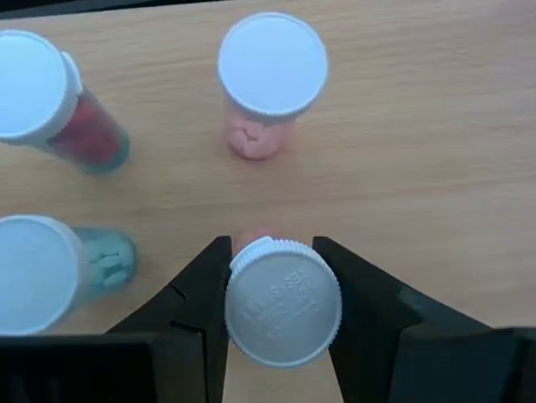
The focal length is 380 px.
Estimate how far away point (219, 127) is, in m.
0.151
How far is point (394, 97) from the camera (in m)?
0.156
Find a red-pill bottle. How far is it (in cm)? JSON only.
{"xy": [10, 86], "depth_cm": 8.6}
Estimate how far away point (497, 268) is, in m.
0.149
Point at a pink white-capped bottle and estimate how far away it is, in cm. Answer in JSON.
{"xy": [281, 301], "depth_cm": 8.3}
